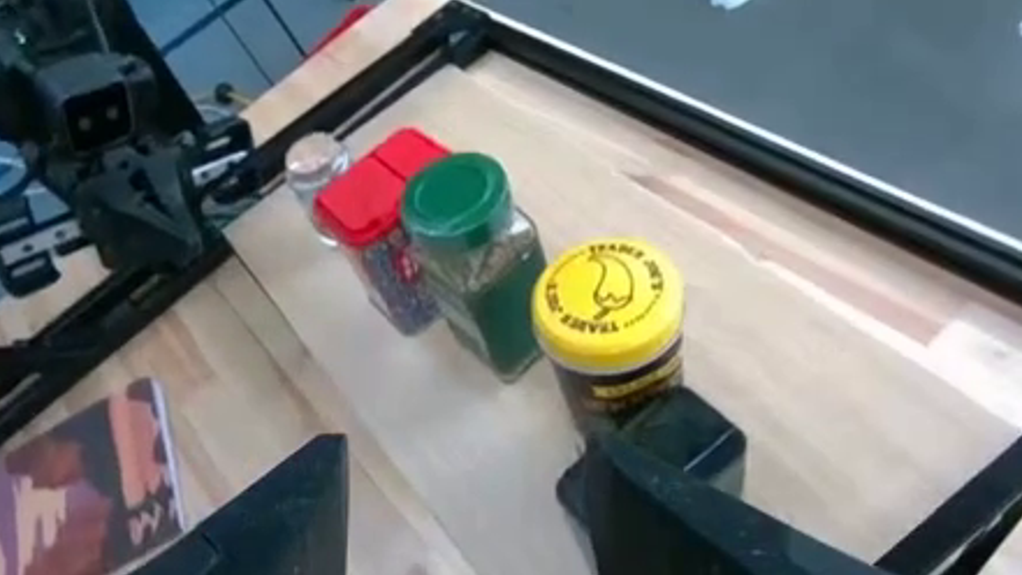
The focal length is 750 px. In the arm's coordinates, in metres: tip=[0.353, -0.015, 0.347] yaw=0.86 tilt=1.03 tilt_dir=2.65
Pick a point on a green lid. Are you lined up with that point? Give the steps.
Green lid: at (457, 202)
Spot straight below the gripper: below the image
Error right in the image ~ -0.028 m
Error up in the image ~ 0.172 m
Image right, in the arm's axes = (cos(yaw), sin(yaw)) = (cos(0.86), sin(0.86)) = (0.652, 0.758)
Image up, in the arm's axes = (-sin(yaw), cos(yaw)) = (-0.758, 0.652)
Move = error right * image right + error up * image up = -0.028 * (0.652, 0.758) + 0.172 * (-0.758, 0.652) = (-0.149, 0.091) m
Target = tip + move = (0.353, -0.015) + (-0.149, 0.091) = (0.204, 0.076) m
Distance to move = sqrt((-0.149)**2 + 0.091**2) = 0.175 m
Lined up (within 0.02 m)? 0.175 >= 0.02, so no
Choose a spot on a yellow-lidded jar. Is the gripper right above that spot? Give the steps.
Yellow-lidded jar: at (610, 288)
Spot straight below the gripper: below the image
Error right in the image ~ 0.023 m
Error up in the image ~ 0.112 m
Image right, in the arm's axes = (cos(yaw), sin(yaw)) = (cos(0.86), sin(0.86)) = (0.652, 0.758)
Image up, in the arm's axes = (-sin(yaw), cos(yaw)) = (-0.758, 0.652)
Move = error right * image right + error up * image up = 0.023 * (0.652, 0.758) + 0.112 * (-0.758, 0.652) = (-0.070, 0.090) m
Target = tip + move = (0.353, -0.015) + (-0.070, 0.090) = (0.283, 0.075) m
Distance to move = sqrt((-0.070)**2 + 0.090**2) = 0.114 m
Lined up (within 0.02 m)? 0.114 >= 0.02, so no
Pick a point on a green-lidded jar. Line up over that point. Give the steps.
Green-lidded jar: at (476, 244)
Spot straight below the gripper: below the image
Error right in the image ~ -0.024 m
Error up in the image ~ 0.157 m
Image right, in the arm's axes = (cos(yaw), sin(yaw)) = (cos(0.86), sin(0.86)) = (0.652, 0.758)
Image up, in the arm's axes = (-sin(yaw), cos(yaw)) = (-0.758, 0.652)
Move = error right * image right + error up * image up = -0.024 * (0.652, 0.758) + 0.157 * (-0.758, 0.652) = (-0.135, 0.084) m
Target = tip + move = (0.353, -0.015) + (-0.135, 0.084) = (0.218, 0.069) m
Distance to move = sqrt((-0.135)**2 + 0.084**2) = 0.159 m
Lined up to begin with (within 0.02 m)? 0.159 >= 0.02, so no
